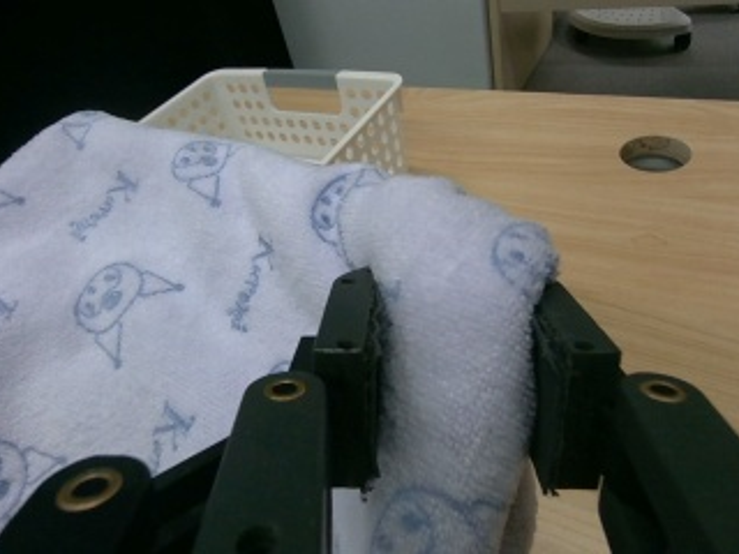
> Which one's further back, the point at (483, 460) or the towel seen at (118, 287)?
It's the towel seen at (118, 287).
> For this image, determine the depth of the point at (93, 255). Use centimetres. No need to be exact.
Its depth is about 14 centimetres.
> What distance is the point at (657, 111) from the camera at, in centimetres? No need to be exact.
Close to 40 centimetres.
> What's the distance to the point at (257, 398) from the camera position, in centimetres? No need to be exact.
7 centimetres, roughly.
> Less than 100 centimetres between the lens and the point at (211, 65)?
nope
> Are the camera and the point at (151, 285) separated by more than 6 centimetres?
yep
